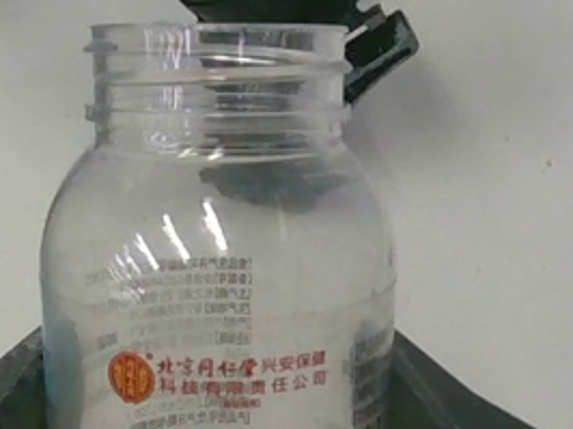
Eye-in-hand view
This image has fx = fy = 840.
Which object has the greater depth, point (490, 218) or point (57, 274)?
Point (490, 218)
Point (569, 220) is how far from point (205, 427)? No need to be exact. Spell it out.
Sixteen inches
Please report the distance between the lens and point (149, 248). No need to be exact. Spell it out.
Four inches
3 inches — is point (205, 427) closer than that to the camera? (yes/no)
No
Give me the range from the camera to point (1, 223). No need to be exact. Spell it out.
Eighteen inches
Give the depth of point (569, 220) relative to the camera. No need to be exact. Spell it out.
Eighteen inches
